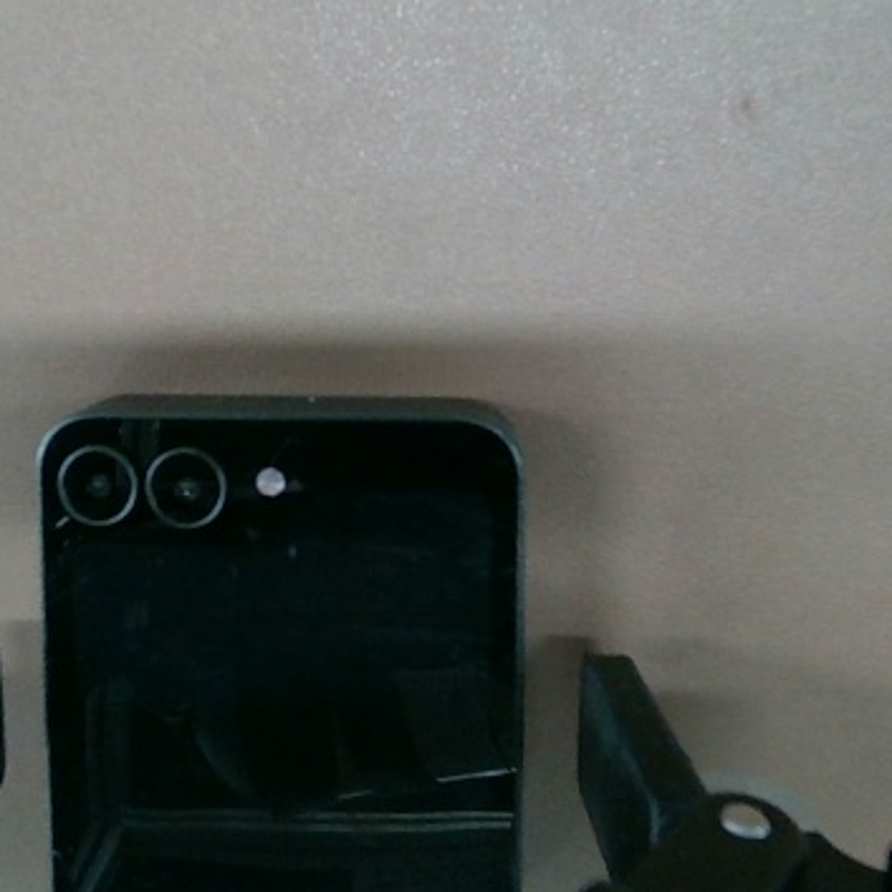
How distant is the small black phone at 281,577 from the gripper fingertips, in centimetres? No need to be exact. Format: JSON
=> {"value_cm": 4}
